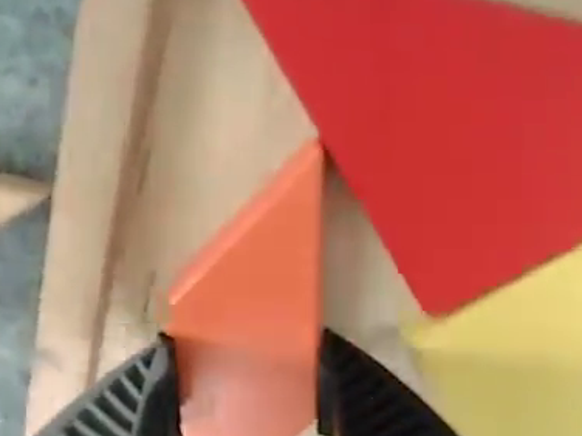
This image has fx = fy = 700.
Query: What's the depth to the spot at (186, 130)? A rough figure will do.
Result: 12 cm
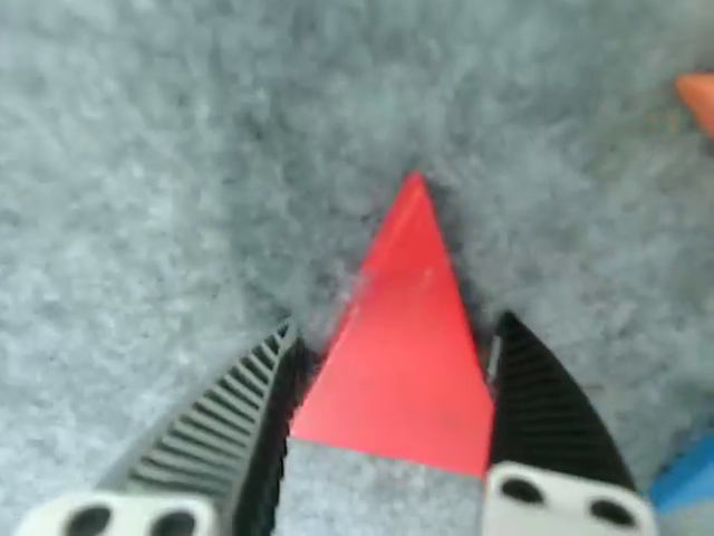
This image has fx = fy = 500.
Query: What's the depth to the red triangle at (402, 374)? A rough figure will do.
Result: 12 cm
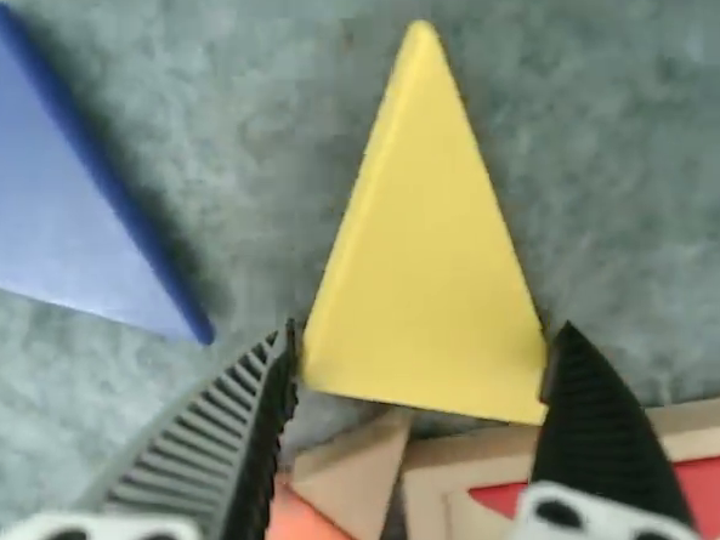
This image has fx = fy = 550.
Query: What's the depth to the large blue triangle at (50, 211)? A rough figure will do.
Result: 10 cm
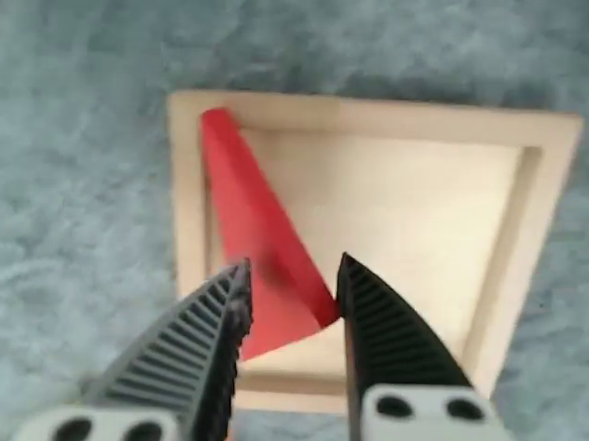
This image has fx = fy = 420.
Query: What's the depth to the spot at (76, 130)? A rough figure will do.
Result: 14 cm
